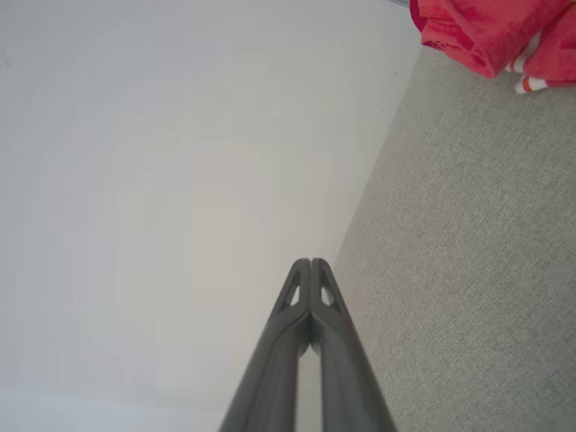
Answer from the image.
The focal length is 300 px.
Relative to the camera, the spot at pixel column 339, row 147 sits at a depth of 62 centimeters.
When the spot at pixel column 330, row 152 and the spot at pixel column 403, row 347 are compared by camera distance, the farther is the spot at pixel column 330, row 152.
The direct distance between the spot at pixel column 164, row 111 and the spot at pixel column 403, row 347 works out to 58 centimeters.
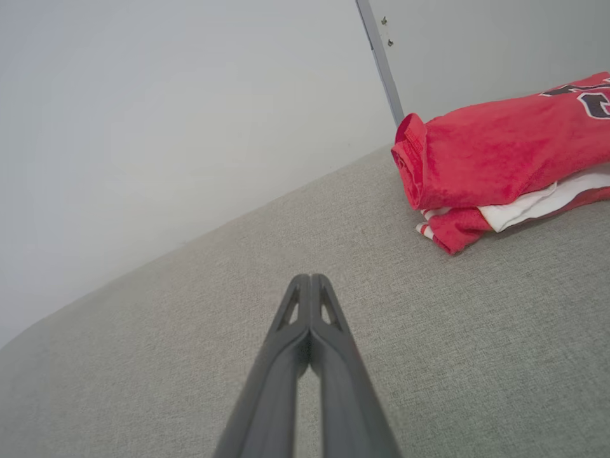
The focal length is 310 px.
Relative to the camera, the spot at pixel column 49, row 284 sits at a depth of 78 centimeters.
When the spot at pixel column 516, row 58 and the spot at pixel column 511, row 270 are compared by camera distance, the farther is the spot at pixel column 516, row 58.
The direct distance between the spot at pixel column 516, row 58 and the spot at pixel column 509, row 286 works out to 67 centimeters.
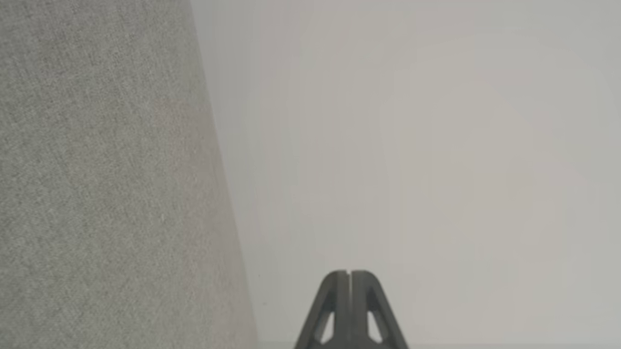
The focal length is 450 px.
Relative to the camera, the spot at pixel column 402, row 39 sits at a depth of 46 centimeters.
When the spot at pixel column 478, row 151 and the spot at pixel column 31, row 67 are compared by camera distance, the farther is the spot at pixel column 478, row 151.
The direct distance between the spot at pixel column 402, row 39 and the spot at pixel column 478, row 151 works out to 15 centimeters.
